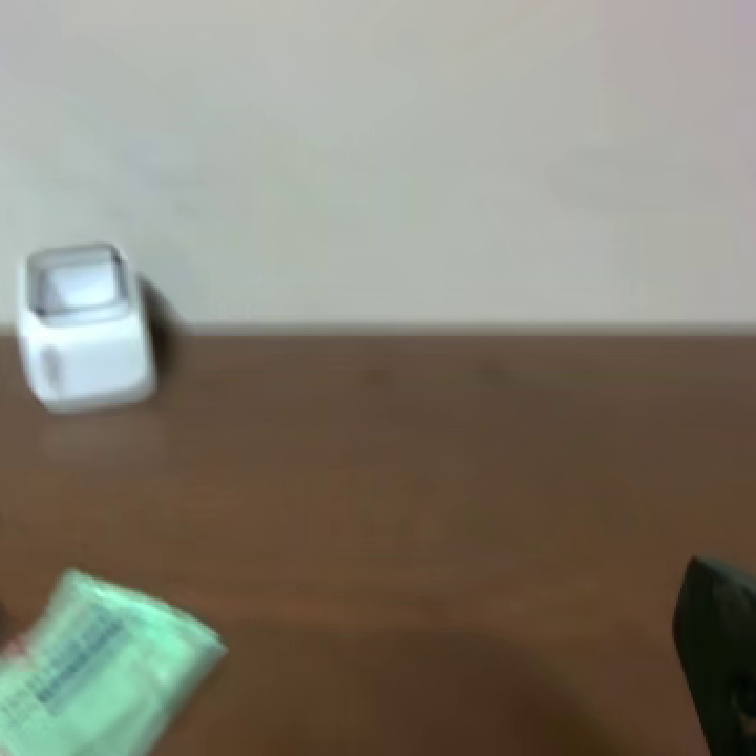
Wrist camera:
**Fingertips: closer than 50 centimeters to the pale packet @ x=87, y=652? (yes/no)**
Yes.

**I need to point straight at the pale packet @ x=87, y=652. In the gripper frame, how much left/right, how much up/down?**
Left by 9.9 centimeters, then down by 15.1 centimeters.

